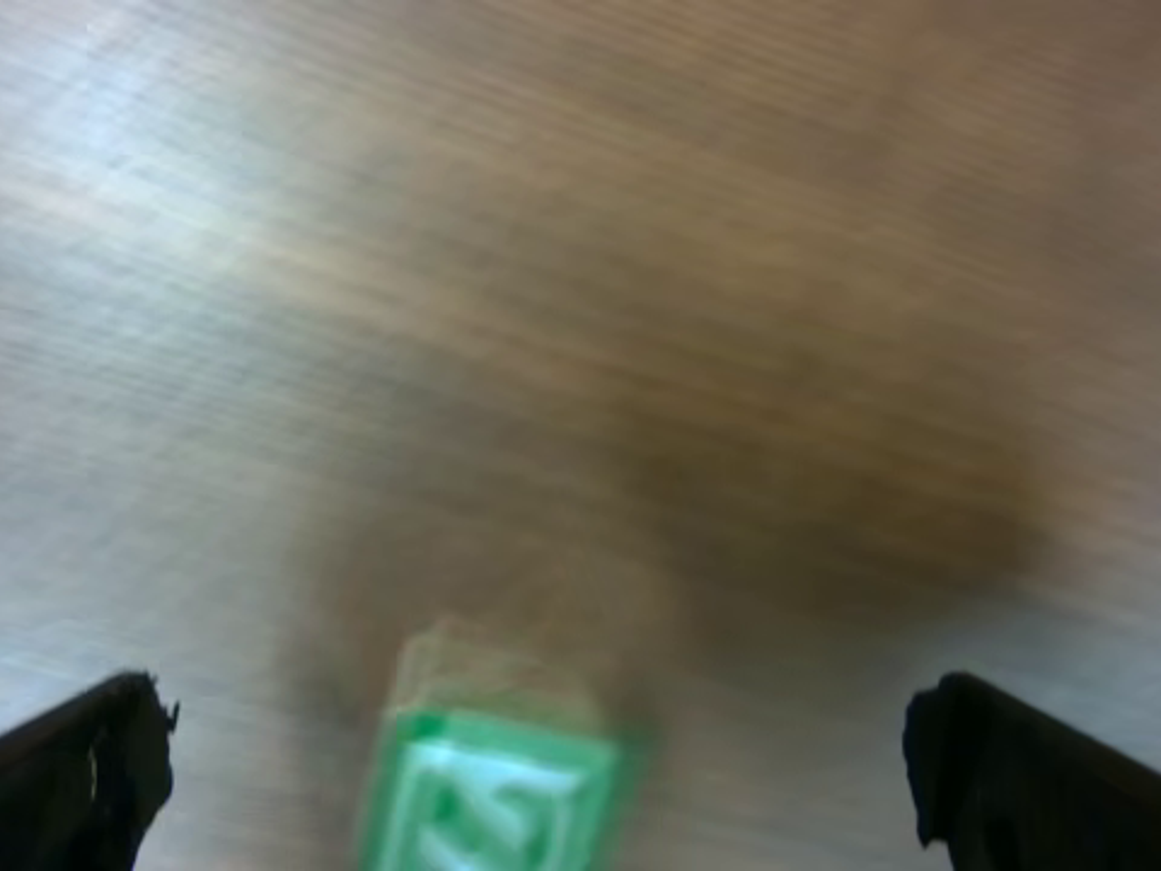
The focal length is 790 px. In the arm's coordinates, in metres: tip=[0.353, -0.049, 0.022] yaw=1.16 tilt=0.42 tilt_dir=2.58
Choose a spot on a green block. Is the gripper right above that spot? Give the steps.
Green block: at (494, 787)
Where the gripper would land: (534, 634)
Gap right in the picture ≈ -0.006 m
Gap up in the picture ≈ -0.026 m
Picture right, in the arm's axes = (cos(yaw), sin(yaw)) = (cos(1.16), sin(1.16)) = (0.399, 0.917)
Picture up, in the arm's axes = (-sin(yaw), cos(yaw)) = (-0.917, 0.399)
Move = gap right × picture right + gap up × picture up = -0.006 × (0.399, 0.917) + (-0.026) × (-0.917, 0.399) = (0.021, -0.016) m
Goal = tip + move = (0.353, -0.049) + (0.021, -0.016) = (0.374, -0.065) m
Distance to move = √(0.021² + (-0.016)²) = 0.026 m
Lined up (within 0.02 m)? 0.026 ≥ 0.02, so no
